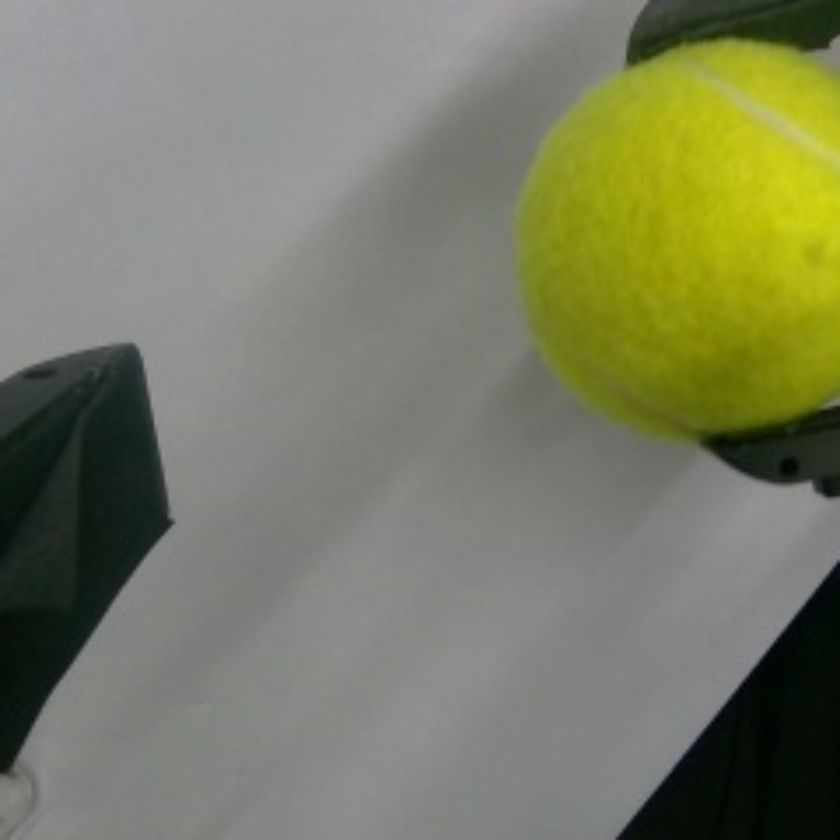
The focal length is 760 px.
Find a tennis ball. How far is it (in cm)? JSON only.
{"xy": [715, 225], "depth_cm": 10.4}
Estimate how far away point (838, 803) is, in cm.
27.5
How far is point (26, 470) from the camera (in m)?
0.066
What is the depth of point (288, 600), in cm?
19.0
